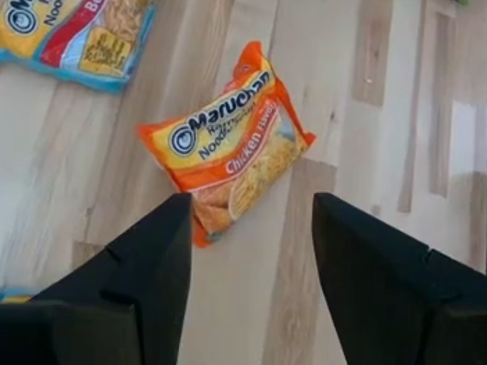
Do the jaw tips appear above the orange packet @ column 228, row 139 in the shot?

no

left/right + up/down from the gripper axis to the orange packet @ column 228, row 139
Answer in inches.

right by 0.1 in; down by 2.5 in

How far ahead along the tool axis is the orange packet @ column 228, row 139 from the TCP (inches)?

about 8.8 in

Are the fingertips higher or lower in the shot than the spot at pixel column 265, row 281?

higher

